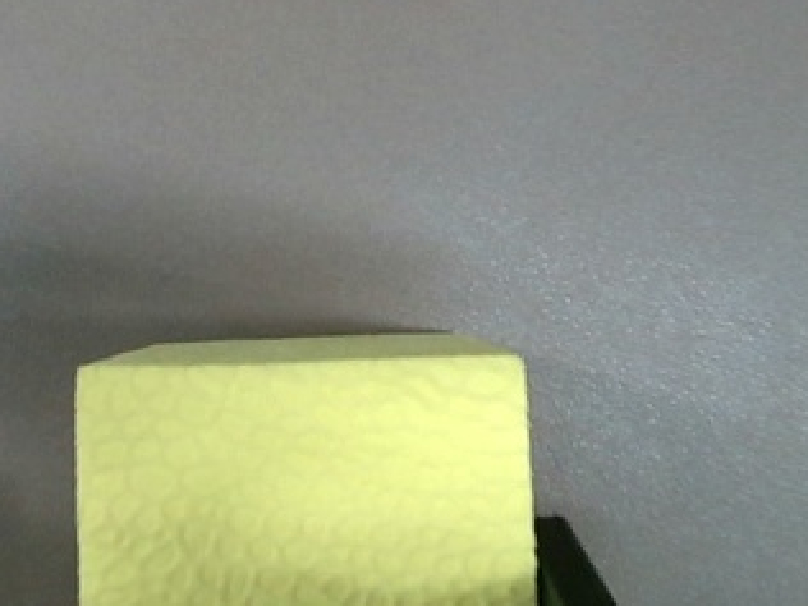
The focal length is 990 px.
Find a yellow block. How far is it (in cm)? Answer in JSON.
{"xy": [305, 507], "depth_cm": 13.0}
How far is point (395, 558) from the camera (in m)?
0.13
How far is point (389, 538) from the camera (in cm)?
12.9
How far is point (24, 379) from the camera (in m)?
0.20
